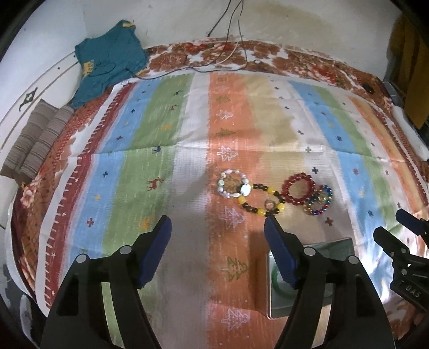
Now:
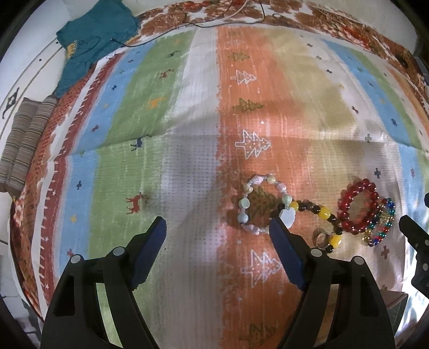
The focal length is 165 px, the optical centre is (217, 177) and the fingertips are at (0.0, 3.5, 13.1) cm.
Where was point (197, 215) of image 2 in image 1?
[193, 189]
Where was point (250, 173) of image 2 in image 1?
[224, 168]
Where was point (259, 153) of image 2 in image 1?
[230, 158]
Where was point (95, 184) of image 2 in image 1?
[121, 173]
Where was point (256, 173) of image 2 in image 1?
[228, 168]
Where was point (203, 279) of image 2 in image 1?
[196, 222]
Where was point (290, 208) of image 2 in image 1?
[247, 185]
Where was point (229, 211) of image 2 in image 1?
[212, 186]
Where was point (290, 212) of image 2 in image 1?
[247, 187]
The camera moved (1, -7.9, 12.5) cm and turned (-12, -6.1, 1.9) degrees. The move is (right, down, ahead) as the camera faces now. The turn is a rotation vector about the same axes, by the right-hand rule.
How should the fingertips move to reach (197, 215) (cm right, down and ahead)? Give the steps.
Same point in image 1: (193, 189)
Lens distortion: small
Without the rotation = (193, 189) rotated by (12, 6.1, -1.9) degrees = (211, 155)
Parallax in y = 155 − 215 = -60 px
Pixels from centre = 155 − 177 = -22 px
Depth = (focal length × move down − pixels from centre × move ahead) ÷ parallax = (165 × (-7.9) − (-22) × 12.5) ÷ (-60) = (-1303.5 − (-275)) ÷ (-60) = -1028.5 ÷ (-60) = 17.1 cm
Right of the camera ≈ -2.1 cm
Down from the camera ≈ 4.1 cm
From the fingertips = (right, down, depth) − fingertips = (-2.1, 4.1, 17.1) − (0.0, 3.5, 13.1) = (-2.1, 0.6, 4.0) cm
Between the fingers? no
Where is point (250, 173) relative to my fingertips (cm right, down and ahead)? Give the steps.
Same point in image 1: (224, 168)
Lens distortion: small
Without the rotation = (224, 168) rotated by (12, 6.1, -1.9) degrees = (241, 132)
Parallax in y = 132 − 173 = -41 px
Pixels from centre = 132 − 177 = -45 px
Depth = (focal length × move down − pixels from centre × move ahead) ÷ parallax = (165 × (-7.9) − (-45) × 12.5) ÷ (-41) = (-1303.5 − (-562.5)) ÷ (-41) = -741 ÷ (-41) = 18.1 cm
Right of the camera = (x − centre x) × depth ÷ focal length = (250 − 217) × 18.1 ÷ 165 = 3.6 cm
Down from the camera = (y − centre y) × depth ÷ focal length = (173 − 177) × 18.1 ÷ 165 = -0.4 cm
From the fingertips = (right, down, depth) − fingertips = (3.6, -0.4, 18.1) − (0.0, 3.5, 13.1) = (3.6, -3.9, 5.0) cm
Between the fingers? no
